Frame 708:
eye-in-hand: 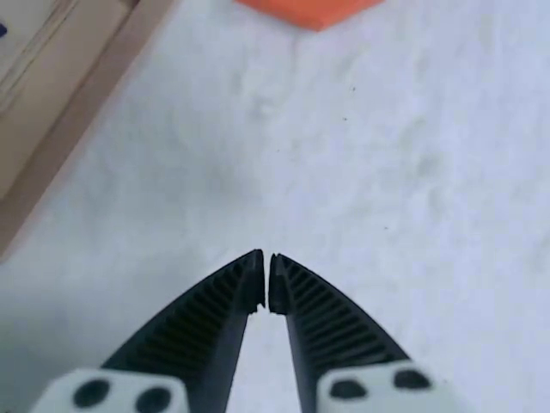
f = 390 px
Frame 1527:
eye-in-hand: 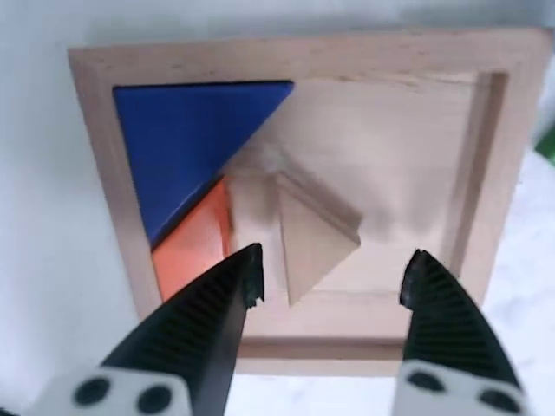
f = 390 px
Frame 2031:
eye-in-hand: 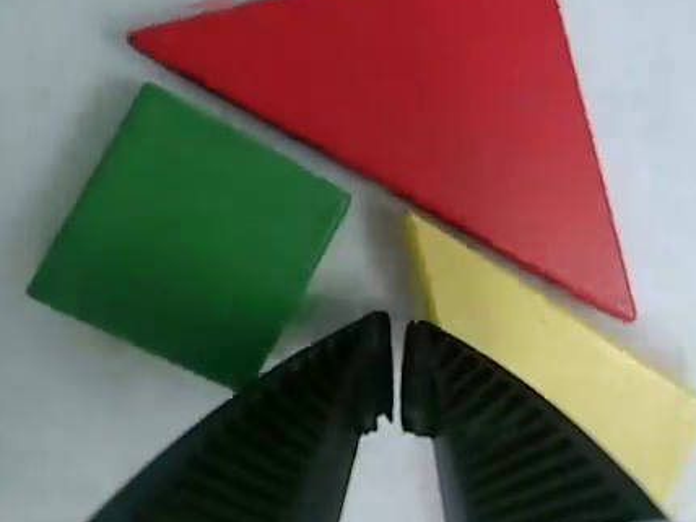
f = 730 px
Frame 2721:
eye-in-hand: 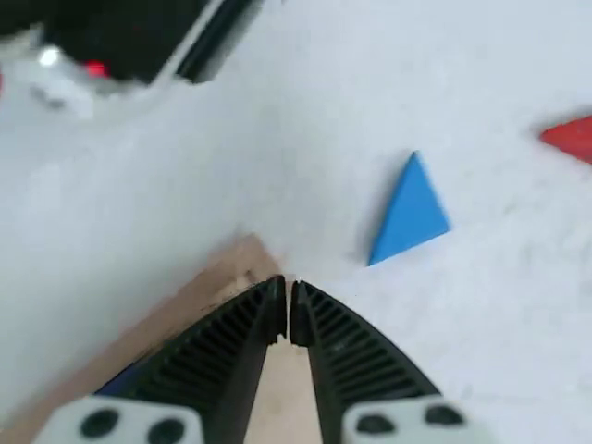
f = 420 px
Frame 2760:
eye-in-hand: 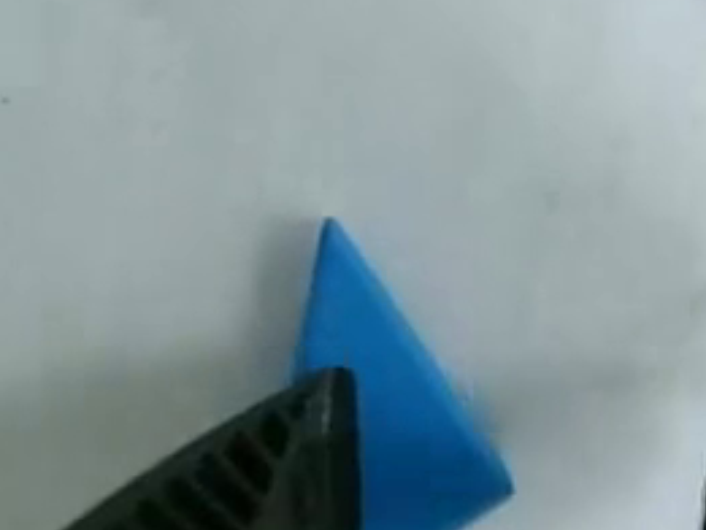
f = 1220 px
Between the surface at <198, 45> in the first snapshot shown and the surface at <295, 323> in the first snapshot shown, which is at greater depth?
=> the surface at <198, 45> in the first snapshot shown
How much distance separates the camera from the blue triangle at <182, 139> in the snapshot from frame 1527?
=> about 0.107 m
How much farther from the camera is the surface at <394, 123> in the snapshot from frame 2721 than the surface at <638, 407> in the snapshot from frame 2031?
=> 0.041 m
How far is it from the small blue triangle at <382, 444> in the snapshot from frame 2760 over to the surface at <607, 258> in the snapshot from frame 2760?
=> about 0.032 m
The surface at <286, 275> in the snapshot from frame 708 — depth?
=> about 0.116 m
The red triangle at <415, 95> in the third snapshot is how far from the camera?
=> about 0.116 m
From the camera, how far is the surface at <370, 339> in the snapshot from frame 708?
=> about 0.089 m
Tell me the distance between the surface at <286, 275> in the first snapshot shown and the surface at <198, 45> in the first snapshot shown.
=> about 0.097 m
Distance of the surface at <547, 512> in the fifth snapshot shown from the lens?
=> about 0.135 m
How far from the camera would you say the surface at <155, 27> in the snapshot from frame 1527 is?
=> about 0.101 m
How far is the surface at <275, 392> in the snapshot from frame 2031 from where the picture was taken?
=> about 0.107 m
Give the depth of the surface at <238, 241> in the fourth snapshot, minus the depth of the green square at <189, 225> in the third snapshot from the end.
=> 0.049 m
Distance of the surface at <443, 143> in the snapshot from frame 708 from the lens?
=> about 0.167 m
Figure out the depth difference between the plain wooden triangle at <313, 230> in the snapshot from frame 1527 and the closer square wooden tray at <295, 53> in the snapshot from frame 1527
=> about 0.025 m
